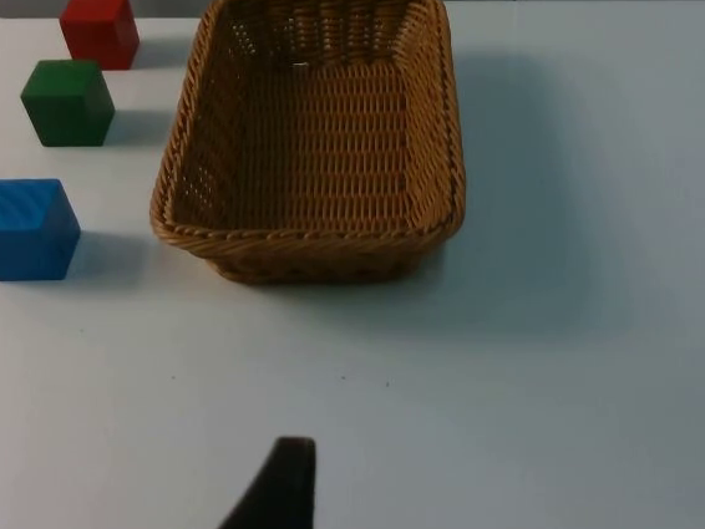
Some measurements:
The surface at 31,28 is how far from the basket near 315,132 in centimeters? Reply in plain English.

They're about 34.2 centimeters apart.

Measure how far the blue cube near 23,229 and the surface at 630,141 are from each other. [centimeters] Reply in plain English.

I'd say 45.6 centimeters.

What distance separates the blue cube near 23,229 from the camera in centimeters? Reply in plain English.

Maybe 49.3 centimeters.

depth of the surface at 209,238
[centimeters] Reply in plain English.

About 46.0 centimeters from the camera.

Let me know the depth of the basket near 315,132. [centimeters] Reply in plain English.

About 62.3 centimeters from the camera.

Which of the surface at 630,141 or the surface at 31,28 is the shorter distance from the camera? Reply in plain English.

Going with the surface at 630,141.

